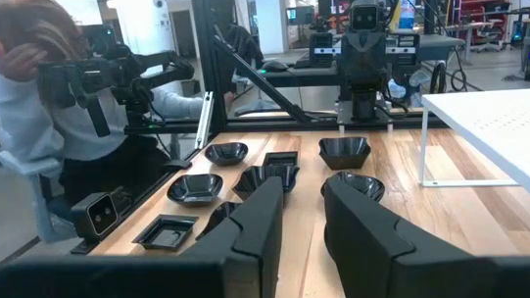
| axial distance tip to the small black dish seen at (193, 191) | 35 cm |
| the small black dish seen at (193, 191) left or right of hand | Left |
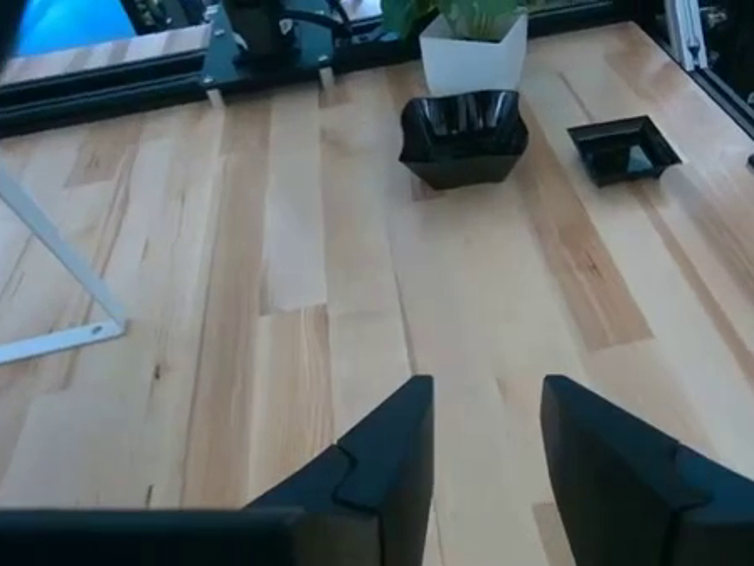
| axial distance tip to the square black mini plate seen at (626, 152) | 31 cm |
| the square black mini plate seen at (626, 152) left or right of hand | Right |
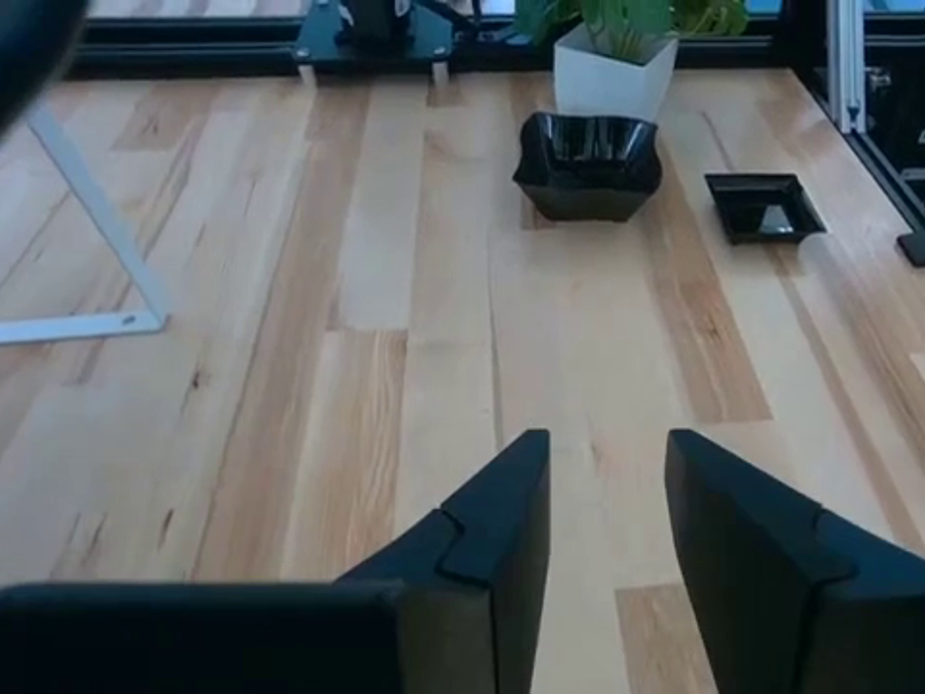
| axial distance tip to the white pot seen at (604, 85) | 36 cm |
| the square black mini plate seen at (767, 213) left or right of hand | Right |
